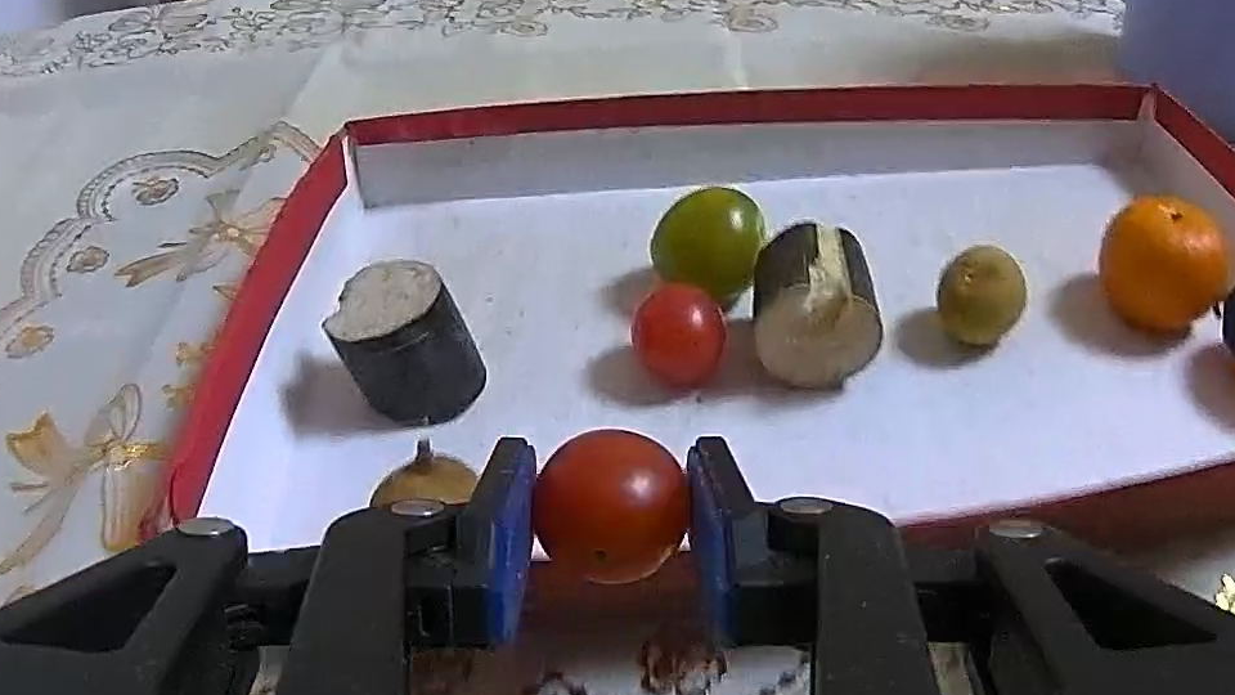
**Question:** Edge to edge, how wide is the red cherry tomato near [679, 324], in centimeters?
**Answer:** I'd put it at 2.6 cm.

